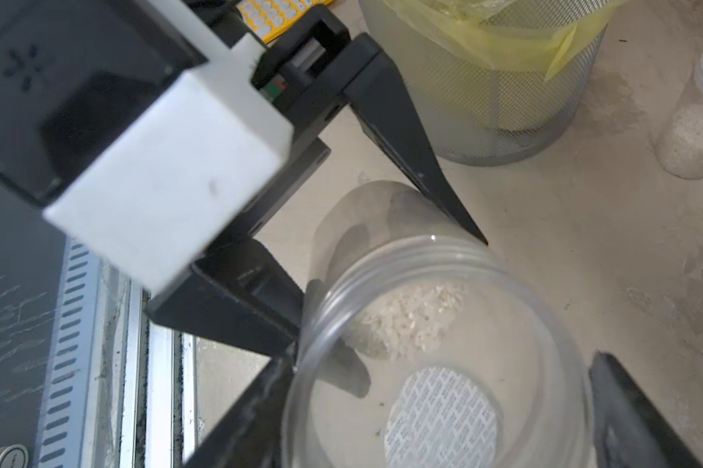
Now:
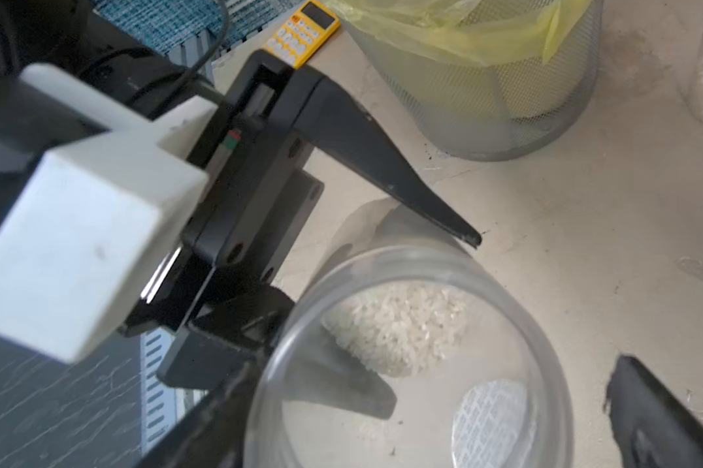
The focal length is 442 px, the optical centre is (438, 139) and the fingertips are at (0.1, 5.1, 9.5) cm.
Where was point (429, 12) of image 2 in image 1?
[457, 3]
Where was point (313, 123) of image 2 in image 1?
[362, 93]
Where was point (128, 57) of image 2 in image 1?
out of view
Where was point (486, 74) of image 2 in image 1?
[489, 78]
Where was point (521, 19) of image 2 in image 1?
[537, 32]
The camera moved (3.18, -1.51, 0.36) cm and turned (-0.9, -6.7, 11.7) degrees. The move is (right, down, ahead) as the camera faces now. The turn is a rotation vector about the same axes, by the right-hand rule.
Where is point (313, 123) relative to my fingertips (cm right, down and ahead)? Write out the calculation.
Same point in image 1: (362, 93)
Lens distortion: small
With the camera's turn undone = (362, 93) rotated by (0.9, 6.7, -11.7) degrees = (406, 98)
Disparity in x = 406 − 313 = 93 px
Pixels from centre = 406 − 438 = -32 px
Depth = (focal length × move right − pixels from centre × move ahead) / disparity = (442 × 3.18 − (-32) × 0.36) / 93 = (1405.56 − (-11.52)) / 93 = 1417.08 / 93 = 15.2 cm
Right of the camera = (x − centre x) × depth / focal length = (313 − 438) × 15.2 / 442 = -4.3 cm
Down from the camera = (y − centre y) × depth / focal length = (123 − 139) × 15.2 / 442 = -0.6 cm
Offset = (right, down, depth) − fingertips = (-4.3, -0.6, 15.2) − (0.1, 5.1, 9.5) = (-4.4, -5.7, 5.7) cm
Between the fingers? no
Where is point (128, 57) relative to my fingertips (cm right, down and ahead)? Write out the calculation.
Same point in image 1: out of view, so can't triangulate
Estimated depth ≈ 17.6 cm
Right of the camera ≈ -12.4 cm
Down from the camera ≈ -3.1 cm
Offset = (right, down, depth) − fingertips = (-12.4, -3.1, 17.6) − (0.1, 5.1, 9.5) = (-12.5, -8.2, 8.1) cm
Between the fingers? no
